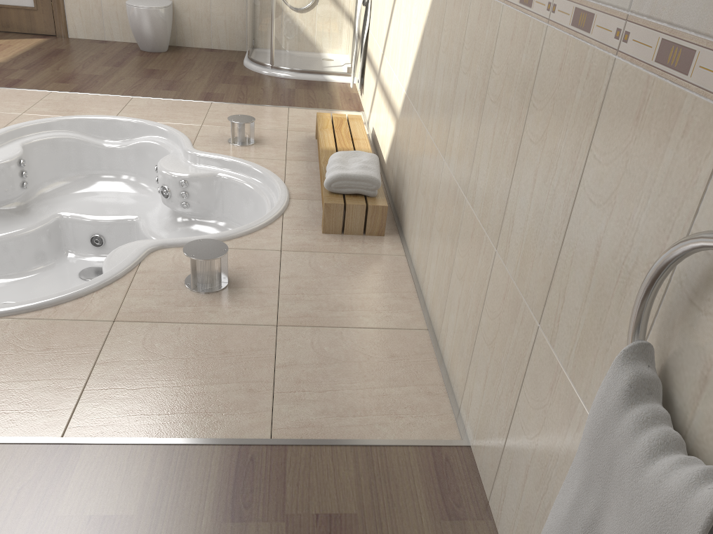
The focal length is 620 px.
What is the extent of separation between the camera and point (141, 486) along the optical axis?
1.40 m

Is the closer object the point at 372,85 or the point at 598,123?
the point at 598,123

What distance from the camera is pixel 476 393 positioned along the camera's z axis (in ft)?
5.14

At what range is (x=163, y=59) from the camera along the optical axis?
16.4 feet

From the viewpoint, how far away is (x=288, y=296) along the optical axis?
2130 millimetres

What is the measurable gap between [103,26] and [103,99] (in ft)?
6.13

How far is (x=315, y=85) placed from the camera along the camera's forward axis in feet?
15.4

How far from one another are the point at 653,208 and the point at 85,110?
3593 millimetres

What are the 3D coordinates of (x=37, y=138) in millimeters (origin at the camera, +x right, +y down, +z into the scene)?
(-1726, -697, 3368)

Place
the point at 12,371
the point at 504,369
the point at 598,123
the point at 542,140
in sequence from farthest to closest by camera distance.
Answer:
1. the point at 12,371
2. the point at 504,369
3. the point at 542,140
4. the point at 598,123

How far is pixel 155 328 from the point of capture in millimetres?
1908

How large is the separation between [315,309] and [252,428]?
58 cm

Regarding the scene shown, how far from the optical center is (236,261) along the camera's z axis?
90.9 inches

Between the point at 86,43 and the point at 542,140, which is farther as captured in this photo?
the point at 86,43

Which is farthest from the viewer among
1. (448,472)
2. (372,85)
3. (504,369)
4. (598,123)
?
(372,85)

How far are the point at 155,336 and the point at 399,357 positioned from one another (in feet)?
2.43

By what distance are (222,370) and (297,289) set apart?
1.63 ft

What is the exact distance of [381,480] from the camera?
1.47 meters

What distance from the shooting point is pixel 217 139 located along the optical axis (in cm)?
345

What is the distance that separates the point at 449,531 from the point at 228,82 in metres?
3.90

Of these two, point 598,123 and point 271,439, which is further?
point 271,439

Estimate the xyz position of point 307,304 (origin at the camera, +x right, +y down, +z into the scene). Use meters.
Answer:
(-0.16, 0.13, 2.10)

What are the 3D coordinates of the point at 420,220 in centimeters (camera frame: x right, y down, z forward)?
(24, -17, 230)
